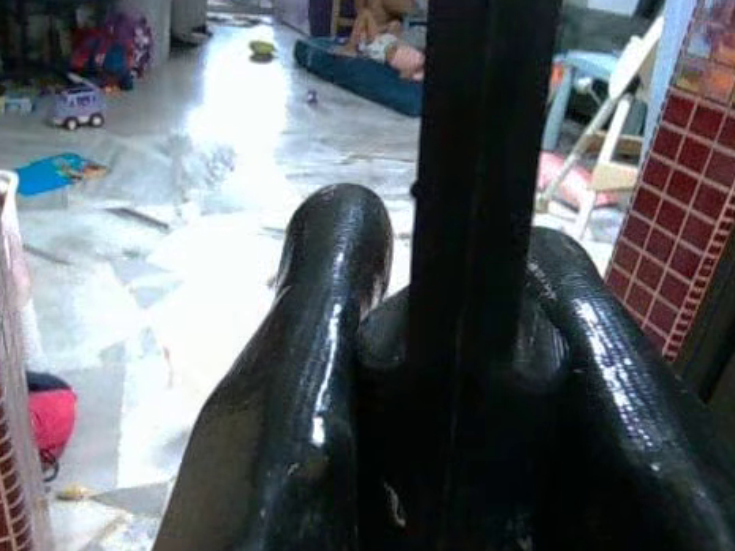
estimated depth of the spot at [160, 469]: 104.3 cm.
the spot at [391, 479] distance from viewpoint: 6.5 cm.
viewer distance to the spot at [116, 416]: 112.4 cm.
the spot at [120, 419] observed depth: 111.9 cm.
